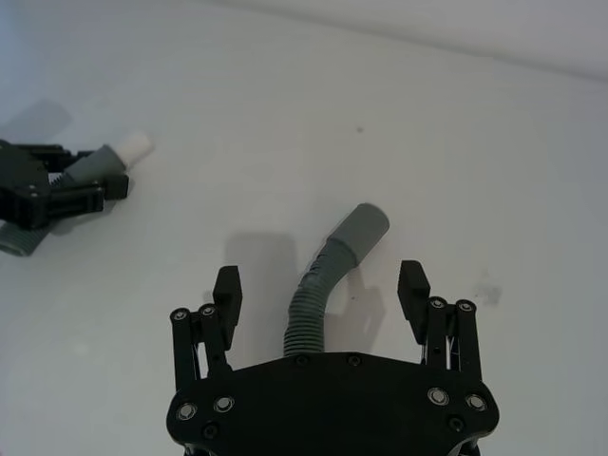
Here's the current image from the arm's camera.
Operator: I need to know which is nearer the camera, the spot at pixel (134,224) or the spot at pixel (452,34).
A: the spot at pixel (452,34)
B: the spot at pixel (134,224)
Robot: B
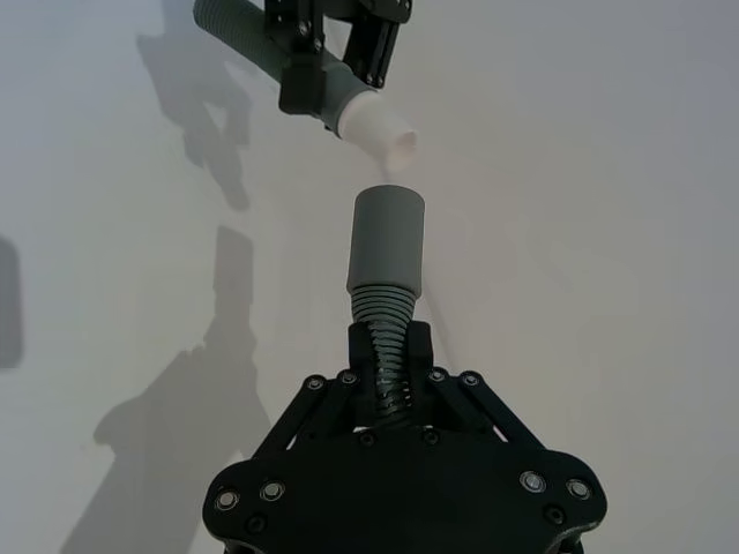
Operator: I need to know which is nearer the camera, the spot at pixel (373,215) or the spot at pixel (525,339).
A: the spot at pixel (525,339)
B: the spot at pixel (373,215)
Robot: B
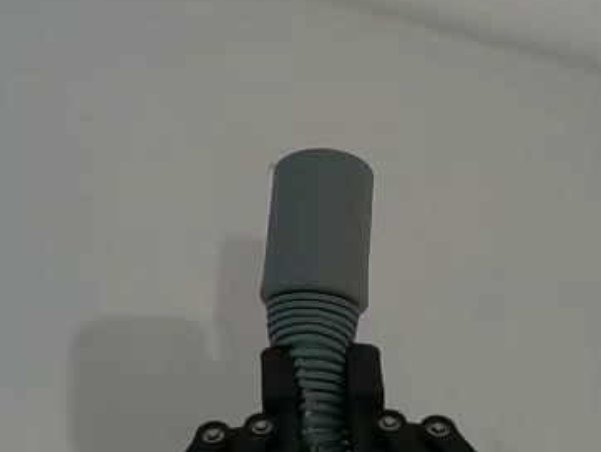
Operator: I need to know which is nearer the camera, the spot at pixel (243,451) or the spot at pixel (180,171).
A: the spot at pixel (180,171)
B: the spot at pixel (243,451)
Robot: B
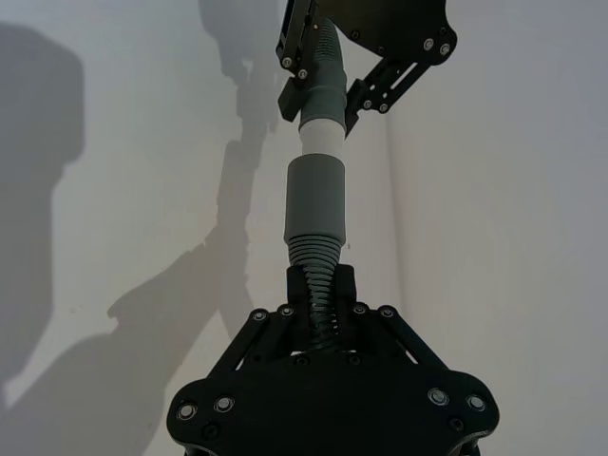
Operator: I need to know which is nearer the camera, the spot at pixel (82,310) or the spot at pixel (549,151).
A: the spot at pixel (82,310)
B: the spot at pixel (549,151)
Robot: A
